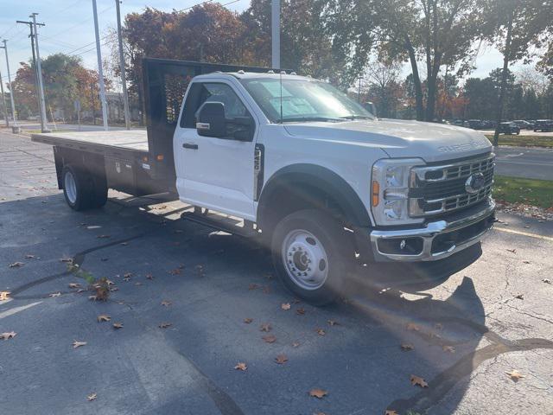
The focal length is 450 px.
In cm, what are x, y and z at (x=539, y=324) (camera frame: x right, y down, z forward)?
(241, 107, 416)

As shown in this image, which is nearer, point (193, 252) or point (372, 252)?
point (372, 252)

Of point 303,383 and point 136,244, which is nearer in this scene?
point 303,383

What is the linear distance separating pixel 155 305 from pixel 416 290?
256 cm

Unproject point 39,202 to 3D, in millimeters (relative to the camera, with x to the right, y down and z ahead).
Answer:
(-5092, -102, 9766)

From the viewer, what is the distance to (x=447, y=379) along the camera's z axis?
336cm

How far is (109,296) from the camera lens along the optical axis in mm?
4883

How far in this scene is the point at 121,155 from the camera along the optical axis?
710 centimetres

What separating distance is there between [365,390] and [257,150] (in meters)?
2.65

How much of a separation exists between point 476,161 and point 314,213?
162 centimetres

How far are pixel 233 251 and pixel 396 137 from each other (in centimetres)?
317

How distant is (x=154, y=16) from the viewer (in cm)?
4238

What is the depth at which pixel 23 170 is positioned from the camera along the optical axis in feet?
49.1

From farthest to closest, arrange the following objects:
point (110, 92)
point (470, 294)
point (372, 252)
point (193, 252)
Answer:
point (110, 92) > point (193, 252) > point (470, 294) > point (372, 252)

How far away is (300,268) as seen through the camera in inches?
183

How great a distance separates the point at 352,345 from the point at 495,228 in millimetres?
4497

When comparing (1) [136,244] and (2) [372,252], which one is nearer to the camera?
(2) [372,252]

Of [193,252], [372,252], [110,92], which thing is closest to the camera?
[372,252]

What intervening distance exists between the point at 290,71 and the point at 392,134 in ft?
11.7

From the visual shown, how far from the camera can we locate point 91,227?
7691mm

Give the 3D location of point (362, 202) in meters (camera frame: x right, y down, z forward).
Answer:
(0.74, -0.04, 3.94)

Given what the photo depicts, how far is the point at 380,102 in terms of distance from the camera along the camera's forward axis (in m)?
53.9

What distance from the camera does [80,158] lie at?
27.7 ft
